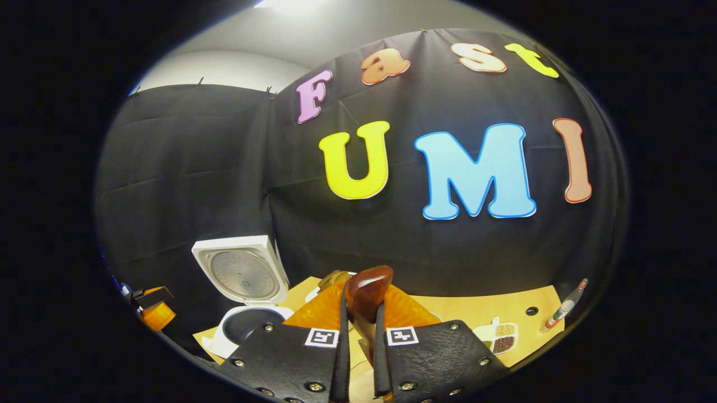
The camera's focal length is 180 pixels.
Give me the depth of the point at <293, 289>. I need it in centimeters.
74.8 centimetres

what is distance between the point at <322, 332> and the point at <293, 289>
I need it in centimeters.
84.5 centimetres

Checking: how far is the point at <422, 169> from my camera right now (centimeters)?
53.7 centimetres

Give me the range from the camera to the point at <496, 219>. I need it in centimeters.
41.6 centimetres

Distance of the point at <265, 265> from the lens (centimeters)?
35.2 centimetres

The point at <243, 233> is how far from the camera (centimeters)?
89.8 centimetres

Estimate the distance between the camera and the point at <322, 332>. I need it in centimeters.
6.5 centimetres

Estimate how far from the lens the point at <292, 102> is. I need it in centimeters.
86.8 centimetres

